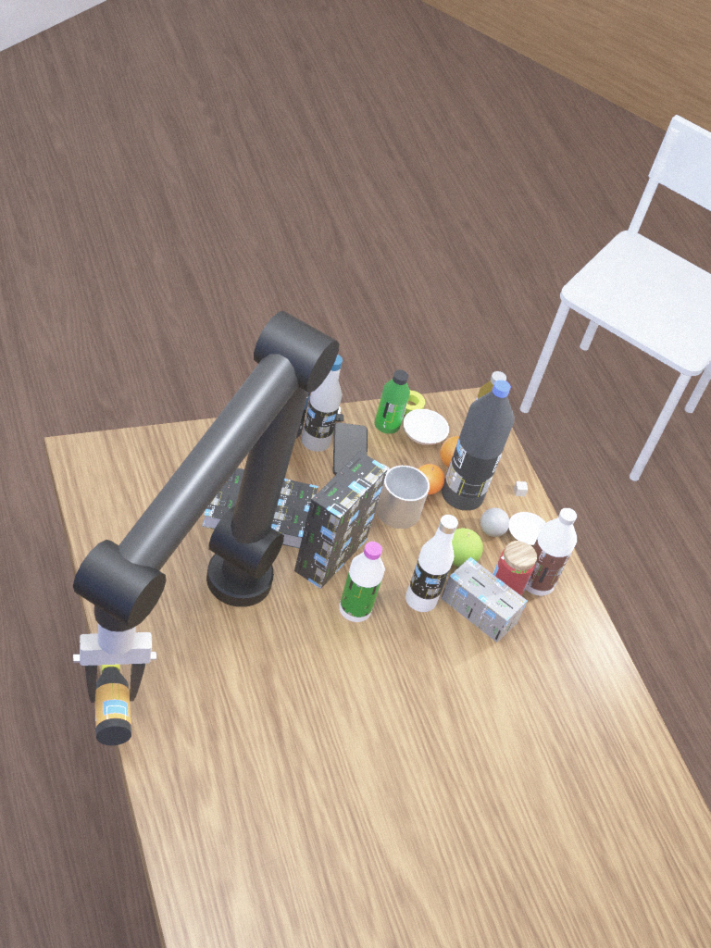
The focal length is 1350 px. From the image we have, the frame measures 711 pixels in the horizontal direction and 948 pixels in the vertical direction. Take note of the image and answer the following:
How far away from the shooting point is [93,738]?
10.083 ft

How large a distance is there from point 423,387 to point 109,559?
7.147 ft

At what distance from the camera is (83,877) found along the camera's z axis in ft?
9.376

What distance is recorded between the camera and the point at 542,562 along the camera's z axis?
2512mm

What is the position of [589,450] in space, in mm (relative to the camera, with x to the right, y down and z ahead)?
(685, -69, 3965)

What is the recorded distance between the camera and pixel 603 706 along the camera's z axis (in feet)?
8.001

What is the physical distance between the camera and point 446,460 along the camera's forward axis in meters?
2.721

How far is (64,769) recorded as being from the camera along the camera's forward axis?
9.876 feet

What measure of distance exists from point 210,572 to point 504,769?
0.622 meters

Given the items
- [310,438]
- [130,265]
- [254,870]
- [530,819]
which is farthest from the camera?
[130,265]

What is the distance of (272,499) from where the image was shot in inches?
89.75

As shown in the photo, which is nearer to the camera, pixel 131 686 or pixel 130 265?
pixel 131 686

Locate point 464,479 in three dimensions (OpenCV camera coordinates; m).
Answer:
(0.211, 0.010, 2.624)

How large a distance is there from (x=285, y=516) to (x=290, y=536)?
44 millimetres

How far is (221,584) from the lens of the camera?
2422 millimetres

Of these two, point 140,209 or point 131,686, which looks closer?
point 131,686

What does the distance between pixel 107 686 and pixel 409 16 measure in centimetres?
393.4
